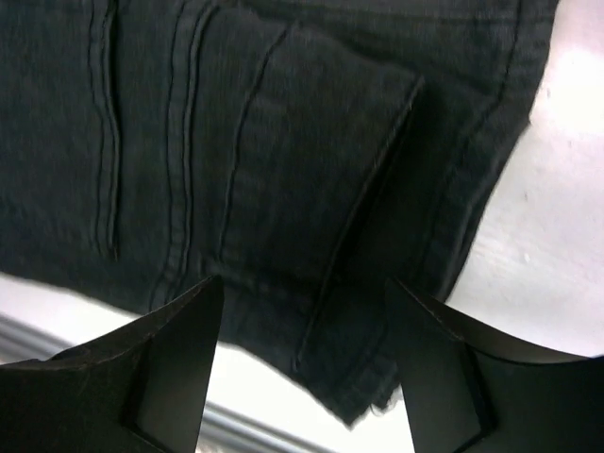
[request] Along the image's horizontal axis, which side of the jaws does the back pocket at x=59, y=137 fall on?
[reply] Left
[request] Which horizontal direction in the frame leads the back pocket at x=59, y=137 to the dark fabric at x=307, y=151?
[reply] Right
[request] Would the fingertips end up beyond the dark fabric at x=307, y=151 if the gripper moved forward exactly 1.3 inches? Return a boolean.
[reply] False
